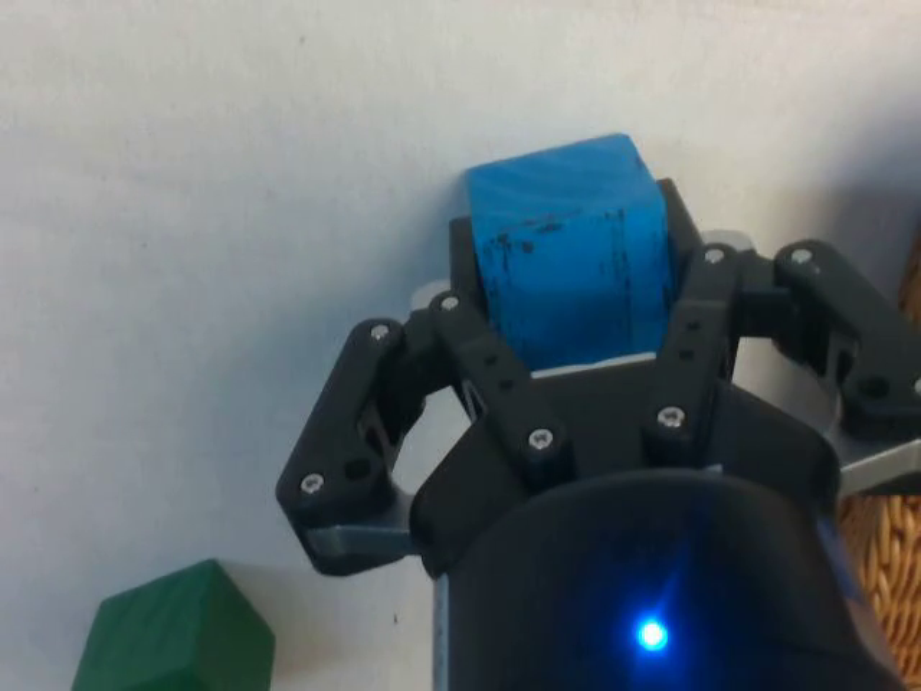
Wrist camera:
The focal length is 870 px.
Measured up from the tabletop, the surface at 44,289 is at 0 millimeters.
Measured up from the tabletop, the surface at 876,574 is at 67 millimeters.
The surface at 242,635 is 17 millimeters above the tabletop.
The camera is 253 millimeters above the tabletop.
